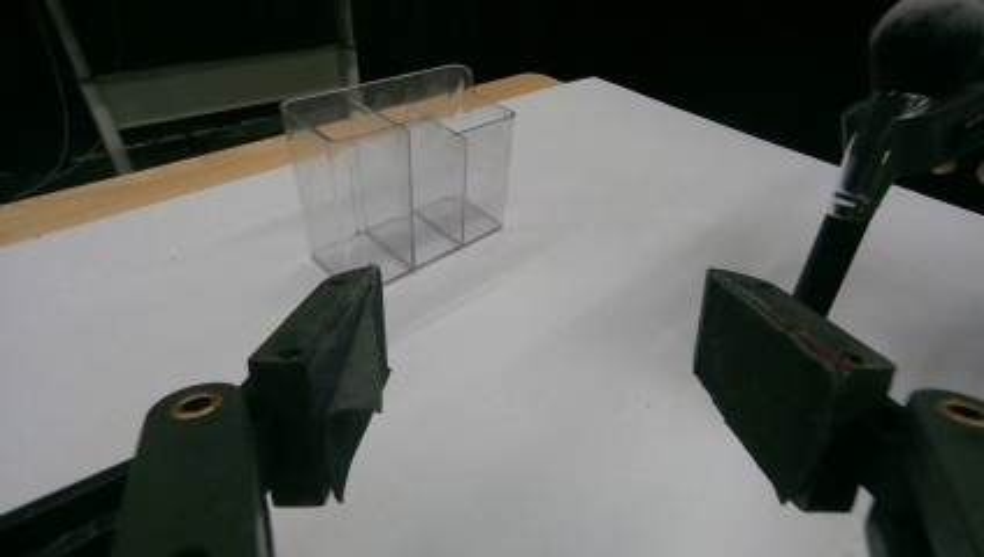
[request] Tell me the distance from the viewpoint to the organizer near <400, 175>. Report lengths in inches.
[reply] That's 10.8 in.
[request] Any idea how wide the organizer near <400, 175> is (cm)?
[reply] I'd say 13.4 cm.
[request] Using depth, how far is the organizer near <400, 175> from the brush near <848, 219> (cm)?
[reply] It's about 21.1 cm.
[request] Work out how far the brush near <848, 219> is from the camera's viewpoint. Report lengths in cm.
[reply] Approximately 20.6 cm.
